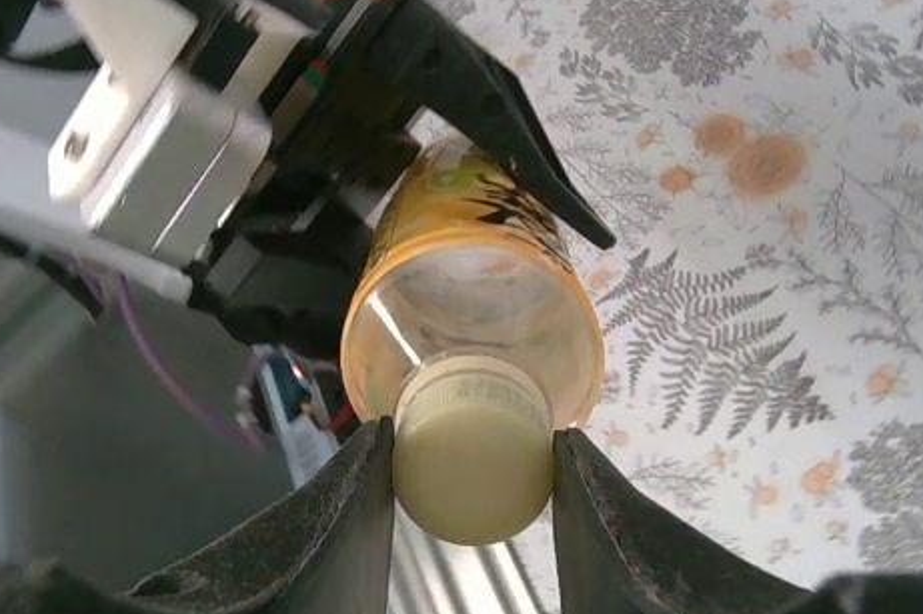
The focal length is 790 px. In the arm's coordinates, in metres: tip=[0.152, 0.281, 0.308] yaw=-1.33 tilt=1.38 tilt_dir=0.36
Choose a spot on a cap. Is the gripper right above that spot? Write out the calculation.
Cap: pixel (473, 457)
Going straight down, the gripper lands at: (475, 438)
Error right in the picture ≈ 0.003 m
Error up in the picture ≈ -0.006 m
Picture right, in the arm's axes = (cos(yaw), sin(yaw)) = (cos(-1.33), sin(-1.33)) = (0.238, -0.971)
Picture up, in the arm's axes = (-sin(yaw), cos(yaw)) = (0.971, 0.238)
Move = error right × picture right + error up × picture up = 0.003 × (0.238, -0.971) + (-0.006) × (0.971, 0.238) = (-0.005, -0.004) m
Goal = tip + move = (0.152, 0.281) + (-0.005, -0.004) = (0.147, 0.277) m
Length of the move = √((-0.005)² + (-0.004)²) = 0.006 m
Lined up (within 0.02 m)? 0.006 < 0.02, so yes
